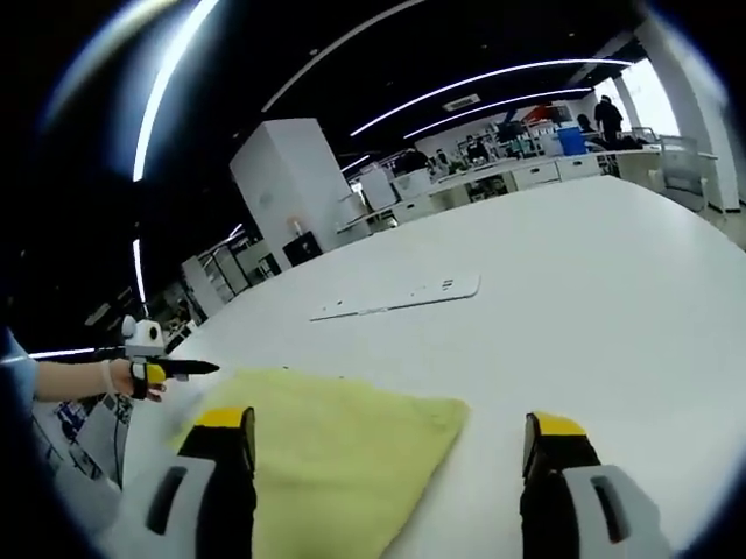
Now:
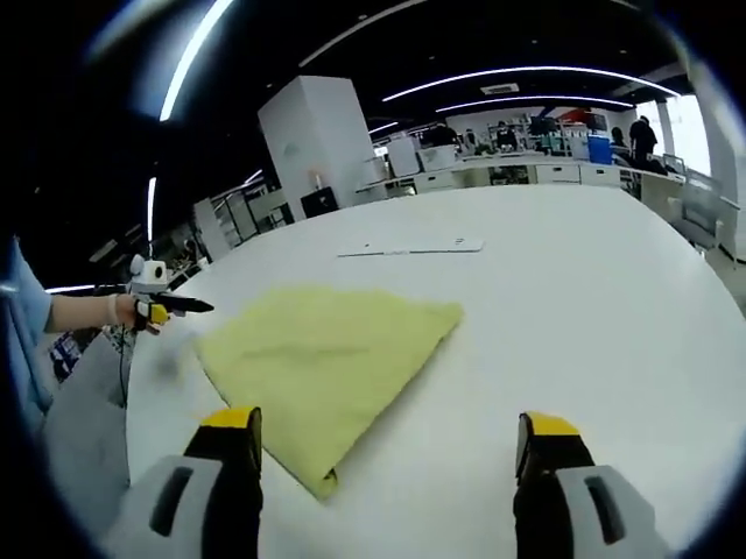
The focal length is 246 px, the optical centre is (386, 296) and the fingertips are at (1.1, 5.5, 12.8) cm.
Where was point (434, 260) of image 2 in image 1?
[422, 314]
